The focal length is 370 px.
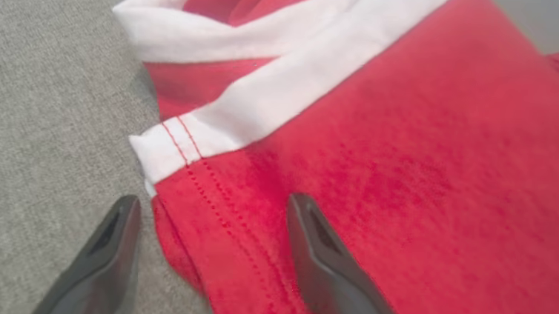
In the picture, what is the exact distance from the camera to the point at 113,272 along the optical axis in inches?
2.97

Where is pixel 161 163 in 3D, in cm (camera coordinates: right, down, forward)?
(-3.7, 0.2, 11.0)

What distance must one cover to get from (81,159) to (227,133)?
0.05 m

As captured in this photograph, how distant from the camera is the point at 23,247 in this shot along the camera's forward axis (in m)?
0.09

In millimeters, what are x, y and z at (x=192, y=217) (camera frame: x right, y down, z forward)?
(-25, 17, 104)

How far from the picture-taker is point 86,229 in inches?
4.03

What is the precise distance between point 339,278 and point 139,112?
0.09m

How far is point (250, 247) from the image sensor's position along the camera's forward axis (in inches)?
4.01

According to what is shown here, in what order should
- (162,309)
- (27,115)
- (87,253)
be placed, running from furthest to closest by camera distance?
1. (27,115)
2. (162,309)
3. (87,253)

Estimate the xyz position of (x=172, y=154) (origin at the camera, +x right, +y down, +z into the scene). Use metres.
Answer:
(-0.033, -0.001, 0.111)

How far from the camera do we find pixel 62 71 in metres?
0.13

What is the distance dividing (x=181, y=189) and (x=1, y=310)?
58 millimetres

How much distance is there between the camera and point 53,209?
102mm

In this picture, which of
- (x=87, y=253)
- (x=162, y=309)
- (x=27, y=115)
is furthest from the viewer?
(x=27, y=115)

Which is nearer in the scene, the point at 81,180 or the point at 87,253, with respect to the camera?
the point at 87,253

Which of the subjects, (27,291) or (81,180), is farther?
(81,180)

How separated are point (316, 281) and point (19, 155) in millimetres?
101

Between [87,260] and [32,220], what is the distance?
41 millimetres

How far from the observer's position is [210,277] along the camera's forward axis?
97 mm

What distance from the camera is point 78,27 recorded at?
0.15m

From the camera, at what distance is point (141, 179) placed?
115 millimetres
